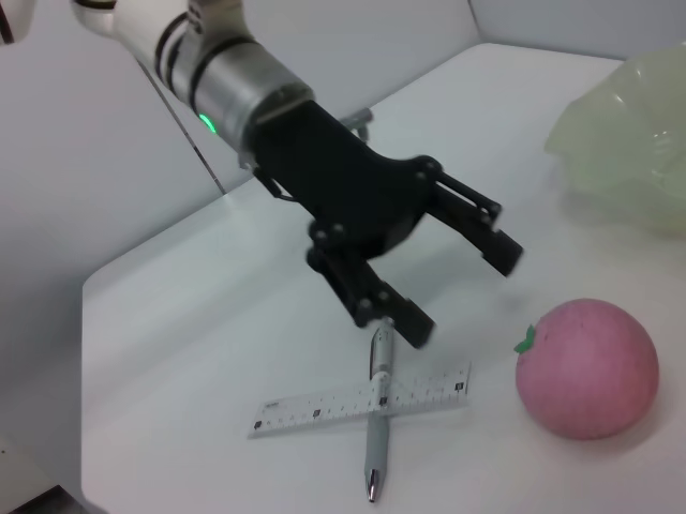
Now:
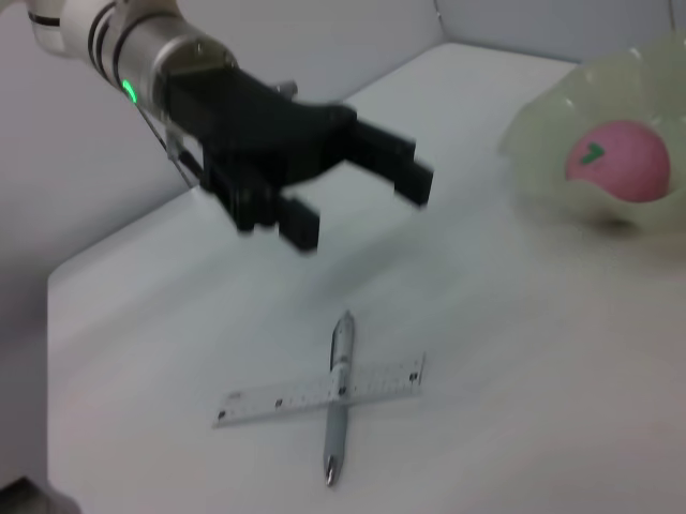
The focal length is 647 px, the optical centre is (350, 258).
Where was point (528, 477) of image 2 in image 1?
[589, 495]
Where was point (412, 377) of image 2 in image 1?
[457, 387]
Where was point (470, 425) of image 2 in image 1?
[522, 439]
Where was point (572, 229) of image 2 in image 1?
[626, 231]
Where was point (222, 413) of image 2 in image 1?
[258, 423]
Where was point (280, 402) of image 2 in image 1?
[318, 412]
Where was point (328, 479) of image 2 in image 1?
[370, 494]
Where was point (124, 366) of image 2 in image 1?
[158, 374]
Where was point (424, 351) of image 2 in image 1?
[470, 360]
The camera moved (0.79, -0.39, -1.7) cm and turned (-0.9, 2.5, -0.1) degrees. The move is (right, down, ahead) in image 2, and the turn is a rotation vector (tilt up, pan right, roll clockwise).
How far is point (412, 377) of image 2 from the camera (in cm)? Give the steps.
Match in image 1: (457, 387)
Lens distortion: small
Without the rotation = (457, 387) rotated by (0.9, -2.5, 0.1) degrees = (428, 376)
Shift in x = 428 - 412 = 16 px
Pixels from centre = 428 - 350 = 78 px
Depth = (focal length × move right - pixels from centre × move ahead) / shift = (647 × 0.79 - 78 × (-1.7)) / 16 = (511.13 - (-132.6)) / 16 = 643.73 / 16 = 40.2 cm
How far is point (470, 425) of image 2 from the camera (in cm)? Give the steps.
Match in image 1: (522, 439)
Lens distortion: small
Without the rotation = (522, 439) rotated by (0.9, -2.5, 0.1) degrees = (491, 427)
Shift in x = 491 - 470 = 21 px
Pixels from centre = 491 - 350 = 141 px
Depth = (focal length × move right - pixels from centre × move ahead) / shift = (647 × 0.79 - 141 × (-1.7)) / 21 = (511.13 - (-239.7)) / 21 = 750.83 / 21 = 35.8 cm
